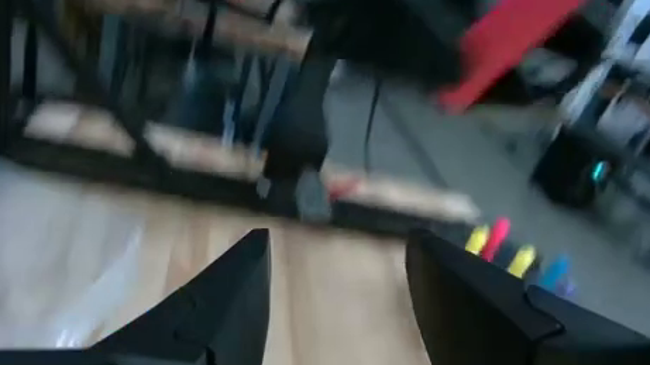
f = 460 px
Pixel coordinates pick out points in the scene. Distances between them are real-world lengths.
point (612,89) ↔ point (288,361) distance: 408.3 cm.
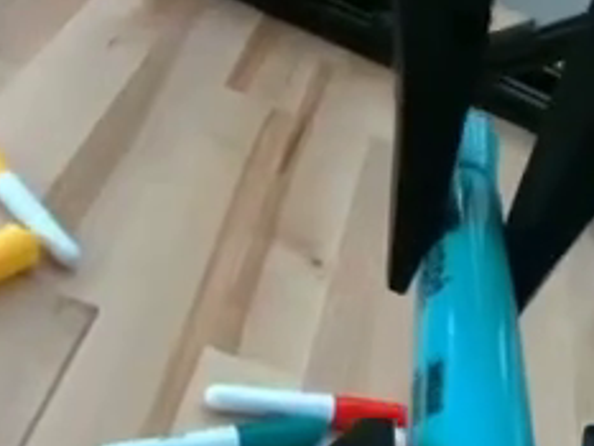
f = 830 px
point (166,108) ↔ point (113,373) distance: 17.5 cm.
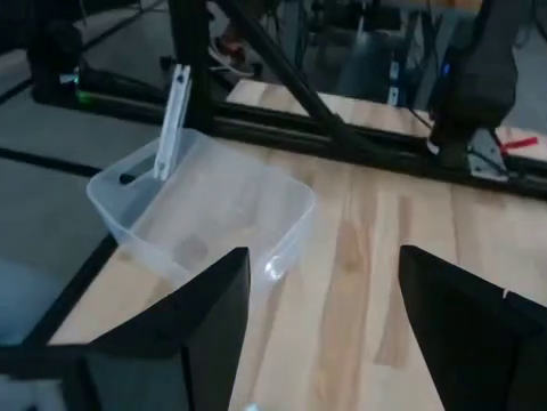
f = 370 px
point (263,186) ↔ point (494,295) distance: 42.8 cm.
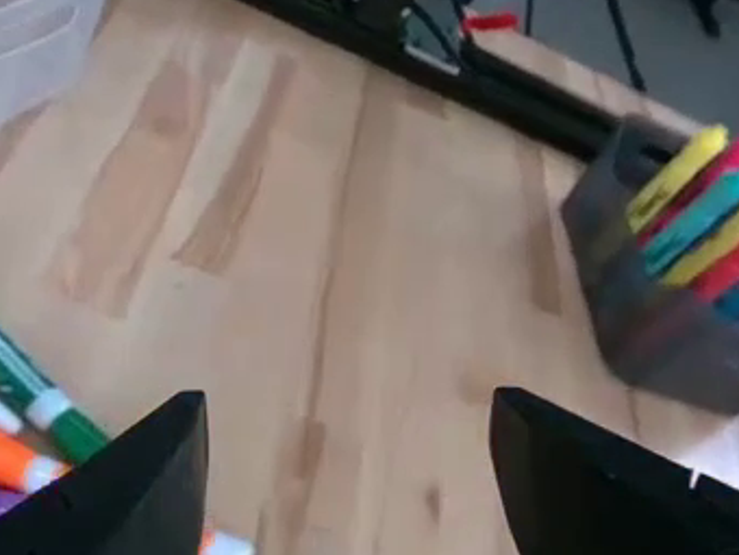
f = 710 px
point (690,323) ↔ point (303,294) distance: 22.3 cm.
